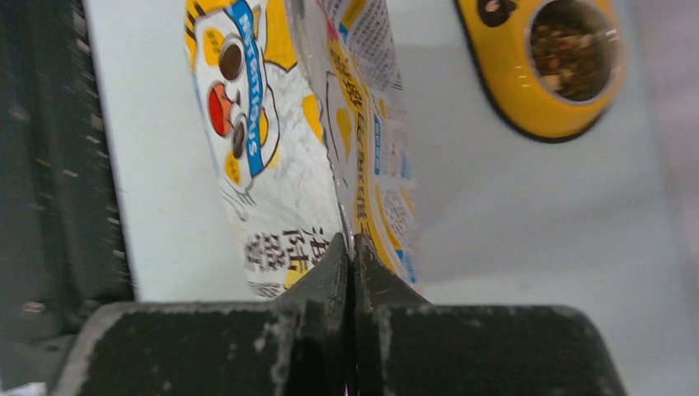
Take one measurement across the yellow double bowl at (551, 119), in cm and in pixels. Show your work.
Physical size ≈ 18.3 cm
Edges: (479, 71), (621, 71)
Size in the image = 621 - 479 = 142 px
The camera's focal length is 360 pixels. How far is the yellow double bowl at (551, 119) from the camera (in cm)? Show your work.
Distance = focal length × physical size / size in the image = 360 × 18.3 / 142 = 46.4 cm
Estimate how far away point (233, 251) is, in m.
0.38
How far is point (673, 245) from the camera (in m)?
0.51
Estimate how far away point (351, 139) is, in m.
0.17
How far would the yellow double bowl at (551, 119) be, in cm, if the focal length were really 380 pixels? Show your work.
Distance = focal length × physical size / size in the image = 380 × 18.3 / 142 = 49.0 cm
